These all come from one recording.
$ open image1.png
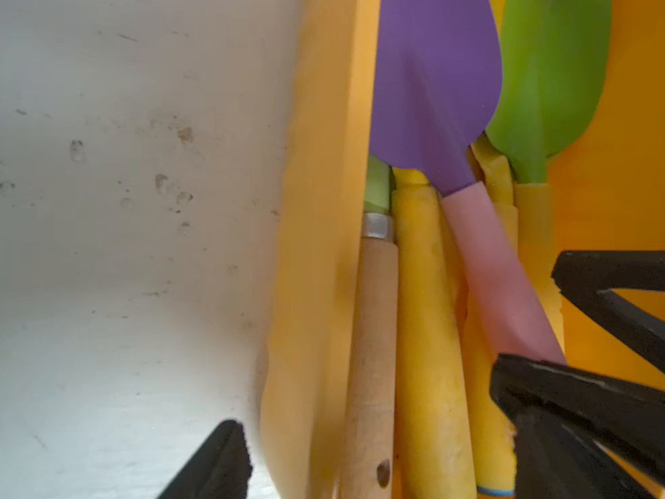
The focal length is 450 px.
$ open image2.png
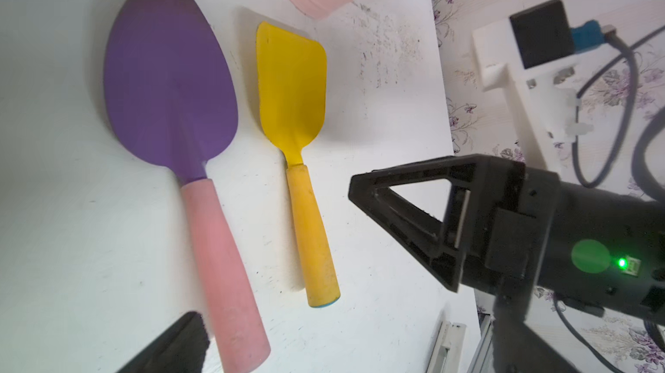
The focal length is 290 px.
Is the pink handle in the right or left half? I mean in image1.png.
right
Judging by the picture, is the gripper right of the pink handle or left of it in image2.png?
right
